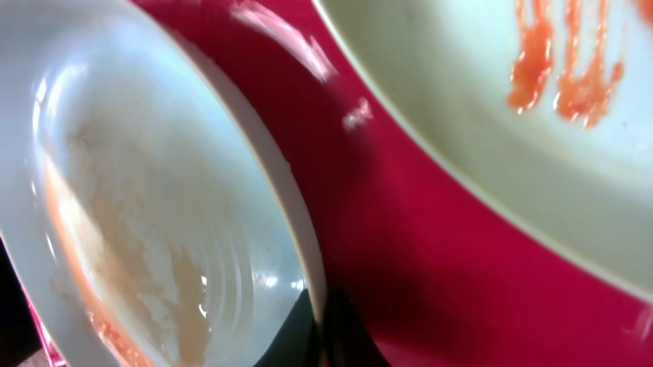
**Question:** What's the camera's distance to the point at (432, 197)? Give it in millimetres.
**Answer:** 75

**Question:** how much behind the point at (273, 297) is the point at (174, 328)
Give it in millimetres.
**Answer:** 30

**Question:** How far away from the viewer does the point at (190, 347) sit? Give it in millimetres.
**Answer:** 133

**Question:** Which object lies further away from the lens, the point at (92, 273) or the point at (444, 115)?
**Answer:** point at (92, 273)

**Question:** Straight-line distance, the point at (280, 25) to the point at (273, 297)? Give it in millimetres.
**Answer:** 79

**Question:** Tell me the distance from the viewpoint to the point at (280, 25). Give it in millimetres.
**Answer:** 81

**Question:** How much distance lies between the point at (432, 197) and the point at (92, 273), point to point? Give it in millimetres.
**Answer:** 155

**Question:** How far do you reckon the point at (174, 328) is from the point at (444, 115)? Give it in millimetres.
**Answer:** 132

